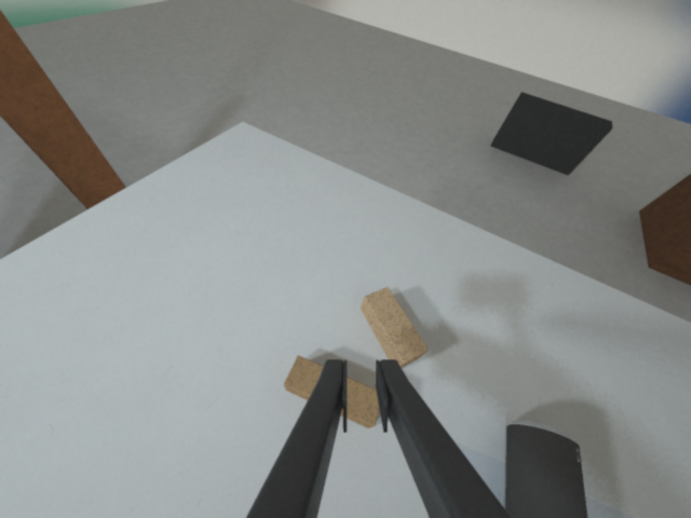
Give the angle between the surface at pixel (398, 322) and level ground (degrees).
approximately 0°
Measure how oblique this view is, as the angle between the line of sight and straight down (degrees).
approximately 36°
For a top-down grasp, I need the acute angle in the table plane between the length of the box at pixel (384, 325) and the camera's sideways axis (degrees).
approximately 64°
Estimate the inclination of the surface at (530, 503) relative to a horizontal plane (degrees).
approximately 54°
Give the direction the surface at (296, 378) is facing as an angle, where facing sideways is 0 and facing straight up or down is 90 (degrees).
approximately 90°
